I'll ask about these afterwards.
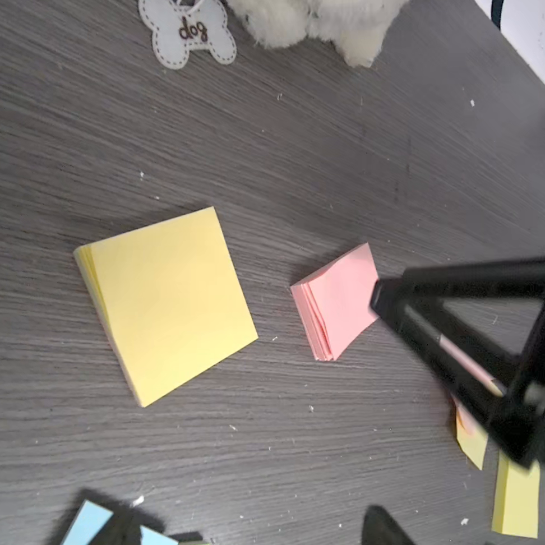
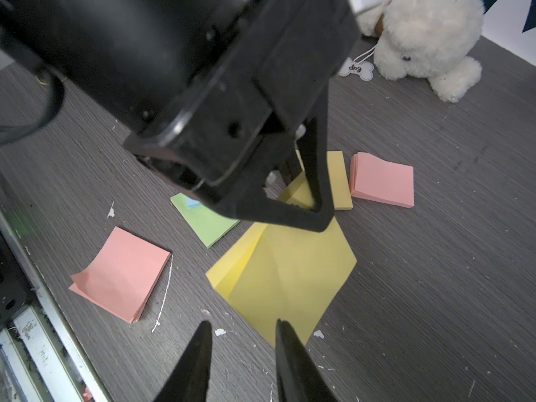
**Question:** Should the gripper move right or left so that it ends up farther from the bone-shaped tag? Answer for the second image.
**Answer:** Left

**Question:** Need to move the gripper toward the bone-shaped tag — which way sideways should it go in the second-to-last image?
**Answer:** Left

